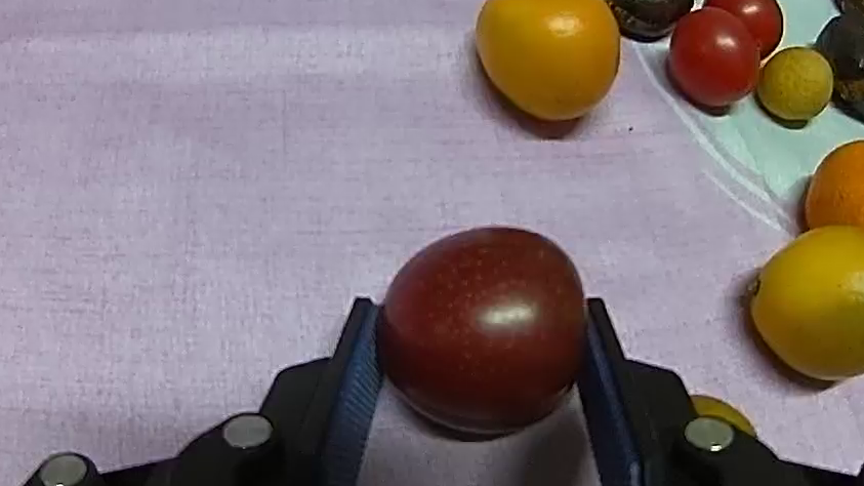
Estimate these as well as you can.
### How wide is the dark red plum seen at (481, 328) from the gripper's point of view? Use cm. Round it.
4

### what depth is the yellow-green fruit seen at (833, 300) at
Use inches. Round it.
5

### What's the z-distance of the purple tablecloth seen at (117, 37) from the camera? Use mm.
154

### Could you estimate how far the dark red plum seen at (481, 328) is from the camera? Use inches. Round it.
4

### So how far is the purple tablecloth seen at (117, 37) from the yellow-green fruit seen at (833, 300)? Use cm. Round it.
19

